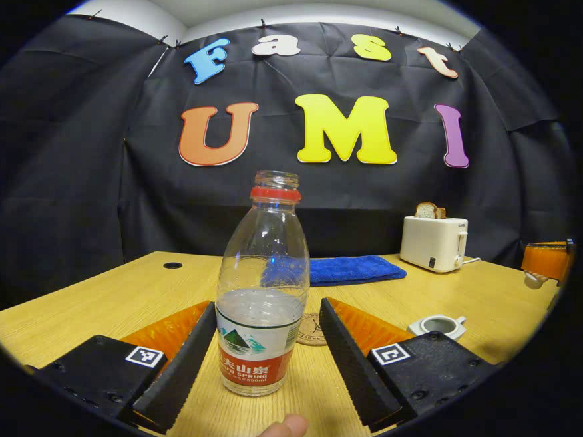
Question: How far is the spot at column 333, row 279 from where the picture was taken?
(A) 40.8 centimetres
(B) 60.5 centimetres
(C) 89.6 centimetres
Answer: A

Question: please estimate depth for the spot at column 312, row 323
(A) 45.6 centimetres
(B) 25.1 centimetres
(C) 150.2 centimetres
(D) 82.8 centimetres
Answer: B

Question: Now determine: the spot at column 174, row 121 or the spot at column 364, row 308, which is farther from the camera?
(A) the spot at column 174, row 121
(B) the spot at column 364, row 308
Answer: A

